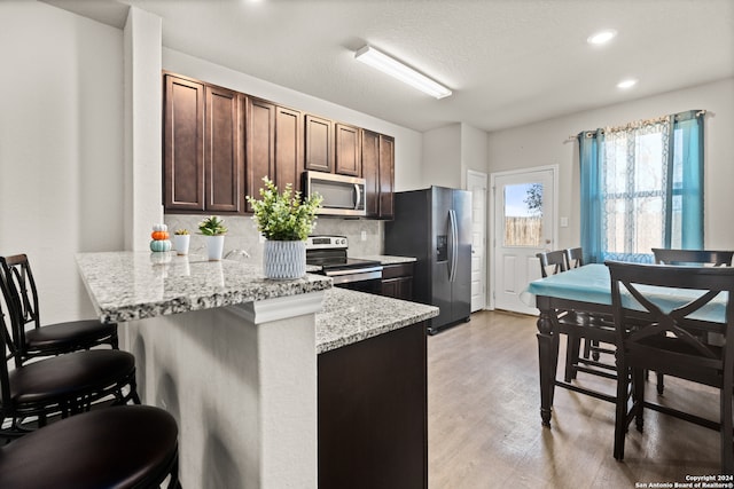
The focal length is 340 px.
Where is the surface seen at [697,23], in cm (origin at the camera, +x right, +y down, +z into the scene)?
(245, -164, 251)

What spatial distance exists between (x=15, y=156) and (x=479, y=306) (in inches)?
203

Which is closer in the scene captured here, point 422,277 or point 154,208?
point 154,208

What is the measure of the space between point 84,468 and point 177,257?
40.0 inches

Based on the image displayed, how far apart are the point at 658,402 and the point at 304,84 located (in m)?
4.02

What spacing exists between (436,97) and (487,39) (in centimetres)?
110

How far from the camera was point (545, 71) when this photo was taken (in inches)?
128

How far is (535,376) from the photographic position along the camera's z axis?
283 centimetres

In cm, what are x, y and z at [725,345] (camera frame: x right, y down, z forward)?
(163, 46, 154)

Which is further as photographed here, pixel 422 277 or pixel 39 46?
pixel 422 277

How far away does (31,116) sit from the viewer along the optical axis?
2213mm

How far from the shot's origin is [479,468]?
1758mm

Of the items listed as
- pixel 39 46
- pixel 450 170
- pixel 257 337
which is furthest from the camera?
pixel 450 170

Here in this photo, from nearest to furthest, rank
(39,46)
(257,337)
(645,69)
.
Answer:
(257,337) → (39,46) → (645,69)

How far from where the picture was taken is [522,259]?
4.86 meters

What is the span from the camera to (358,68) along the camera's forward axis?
3.17 m

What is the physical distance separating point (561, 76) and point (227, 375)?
390 centimetres

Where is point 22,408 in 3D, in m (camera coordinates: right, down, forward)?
(-1.13, 0.54, 1.12)

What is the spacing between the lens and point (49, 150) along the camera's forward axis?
89.4 inches

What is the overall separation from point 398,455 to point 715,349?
71.4 inches

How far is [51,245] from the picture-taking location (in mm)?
2271

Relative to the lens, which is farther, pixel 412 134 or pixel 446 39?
pixel 412 134

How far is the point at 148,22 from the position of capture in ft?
7.77
